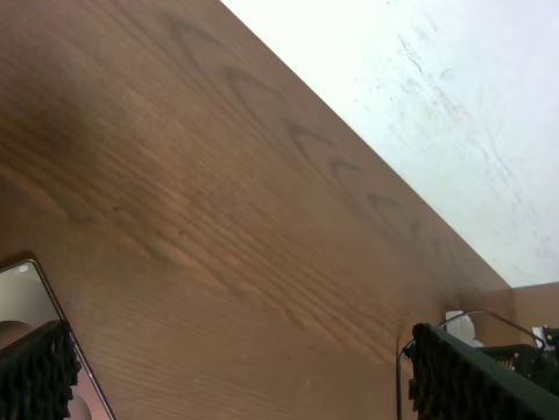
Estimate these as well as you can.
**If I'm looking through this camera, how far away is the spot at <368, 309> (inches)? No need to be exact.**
approx. 21 in

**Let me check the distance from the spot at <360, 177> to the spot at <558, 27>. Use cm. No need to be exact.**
approx. 30 cm

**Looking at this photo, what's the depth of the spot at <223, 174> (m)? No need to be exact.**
approx. 0.40 m

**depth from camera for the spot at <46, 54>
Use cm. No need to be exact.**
approx. 29 cm

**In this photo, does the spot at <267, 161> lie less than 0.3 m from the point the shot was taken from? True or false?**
false

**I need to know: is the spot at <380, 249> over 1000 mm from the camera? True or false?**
false

